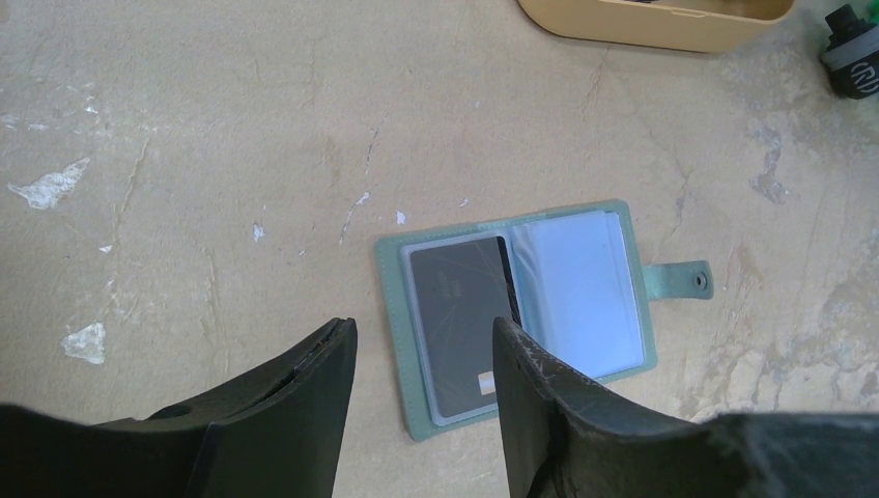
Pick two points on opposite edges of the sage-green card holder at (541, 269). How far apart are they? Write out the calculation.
Physical span ≈ 17.6 cm
Edges: (393, 340), (712, 283)
Span in pixels = √((712 - 393)² + (340 - 283)²) = 324 px
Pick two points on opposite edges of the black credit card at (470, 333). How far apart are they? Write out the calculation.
Physical span ≈ 8.5 cm
Edges: (454, 244), (483, 405)
Span in pixels = √((483 - 454)² + (405 - 244)²) = 164 px
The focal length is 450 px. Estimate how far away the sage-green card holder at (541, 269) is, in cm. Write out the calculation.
Distance = focal length × physical span / span in pixels = 450 × 17.6 / 324 = 24.4 cm
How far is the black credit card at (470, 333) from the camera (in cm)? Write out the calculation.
Distance = focal length × physical span / span in pixels = 450 × 8.5 / 164 = 23.3 cm
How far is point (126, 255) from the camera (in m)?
0.199
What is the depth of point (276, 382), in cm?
8.7
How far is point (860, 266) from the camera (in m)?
0.338
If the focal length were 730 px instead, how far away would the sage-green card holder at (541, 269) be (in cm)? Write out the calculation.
Distance = focal length × physical span / span in pixels = 730 × 17.6 / 324 = 39.7 cm
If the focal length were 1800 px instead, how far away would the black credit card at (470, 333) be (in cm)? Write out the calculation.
Distance = focal length × physical span / span in pixels = 1800 × 8.5 / 164 = 93.3 cm
